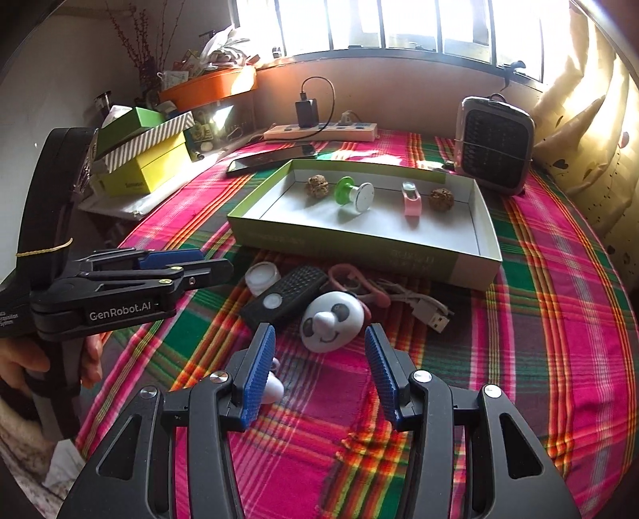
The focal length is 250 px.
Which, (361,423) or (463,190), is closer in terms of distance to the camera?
(361,423)

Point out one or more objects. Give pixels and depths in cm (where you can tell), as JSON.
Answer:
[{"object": "shallow white box", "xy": [486, 223], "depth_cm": 18.7}, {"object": "white panda toy", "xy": [330, 321], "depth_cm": 14.7}, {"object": "USB cable", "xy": [427, 309]}, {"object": "white lid", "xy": [262, 278], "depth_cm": 18.8}, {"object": "pink clip", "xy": [411, 202], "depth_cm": 23.5}, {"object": "green-and-white spool", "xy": [353, 194], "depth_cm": 24.3}]

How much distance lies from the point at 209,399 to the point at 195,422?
0.036 ft

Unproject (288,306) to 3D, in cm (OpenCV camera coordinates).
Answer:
(-1.9, 2.6, 16.1)

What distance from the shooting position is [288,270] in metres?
0.215

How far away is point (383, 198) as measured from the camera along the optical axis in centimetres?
27.8

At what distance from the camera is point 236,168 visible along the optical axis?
1.272 ft

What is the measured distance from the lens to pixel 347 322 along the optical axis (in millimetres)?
146

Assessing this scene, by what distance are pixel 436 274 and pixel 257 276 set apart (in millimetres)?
140

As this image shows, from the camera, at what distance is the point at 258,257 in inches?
9.12

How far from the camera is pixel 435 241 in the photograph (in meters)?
0.217

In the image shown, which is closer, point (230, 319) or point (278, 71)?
point (230, 319)

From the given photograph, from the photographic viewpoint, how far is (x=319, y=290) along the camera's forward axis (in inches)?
6.87

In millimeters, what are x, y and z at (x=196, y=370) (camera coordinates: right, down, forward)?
(-89, 75, 154)

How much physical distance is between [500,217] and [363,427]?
28.1 cm

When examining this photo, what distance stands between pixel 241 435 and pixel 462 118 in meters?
0.413

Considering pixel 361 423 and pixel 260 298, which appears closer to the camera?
pixel 361 423

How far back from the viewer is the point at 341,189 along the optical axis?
256mm
